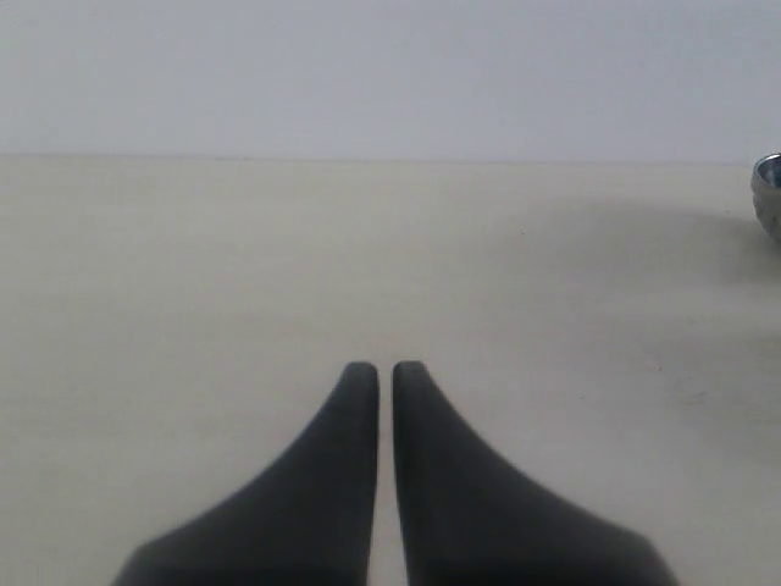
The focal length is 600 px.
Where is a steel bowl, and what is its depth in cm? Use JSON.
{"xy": [769, 197], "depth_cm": 48.7}
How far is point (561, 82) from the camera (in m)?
0.631
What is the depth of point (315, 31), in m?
0.604
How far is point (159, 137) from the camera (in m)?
0.670
